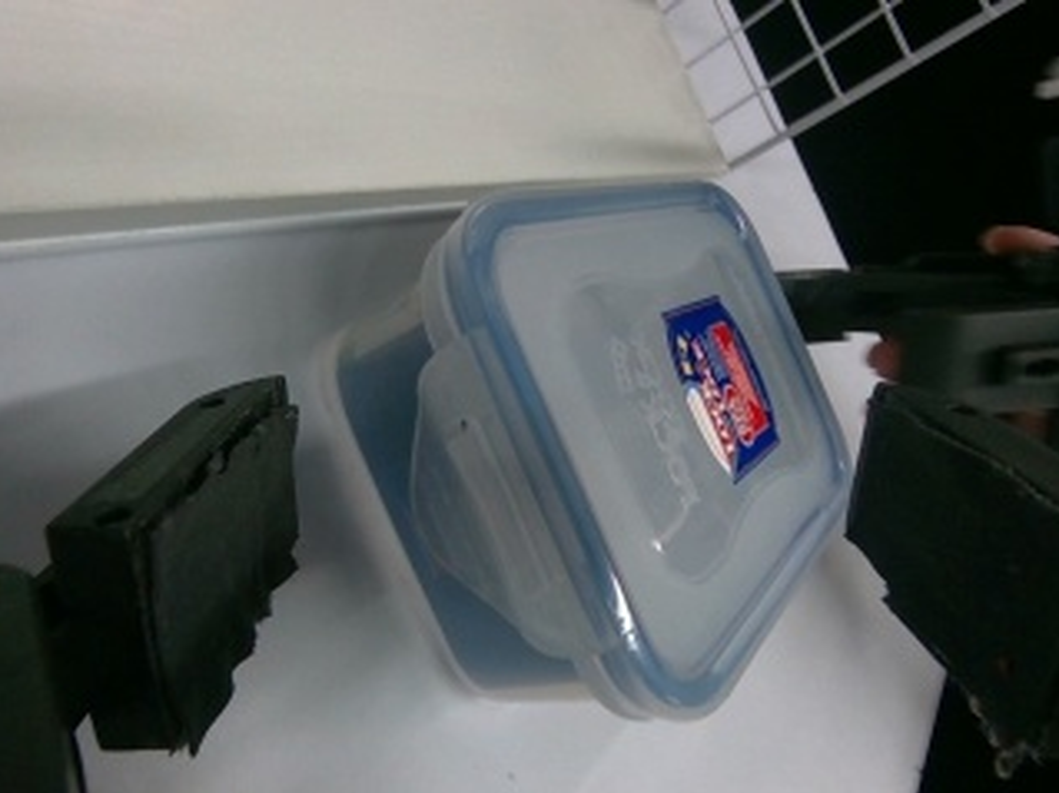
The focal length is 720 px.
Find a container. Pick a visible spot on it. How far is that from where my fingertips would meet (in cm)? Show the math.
Where the fingertips would meet: at (569, 446), depth ≈ 11.4 cm
Container: at (619, 505), depth ≈ 11.5 cm
Forward = object depth - fingertip depth = 11.5 - 11.4 = 0.1 cm
Right of the fingertips ≈ 0.8 cm
Down from the fingertips ≈ 1.0 cm
Total distance = sqrt(forward^2 + right^2 + down^2) = sqrt(0.1^2 + 0.8^2 + 1.0^2) = 1.3 cm
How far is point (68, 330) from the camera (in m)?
0.112
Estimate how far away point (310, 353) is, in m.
0.143
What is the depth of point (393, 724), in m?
0.131
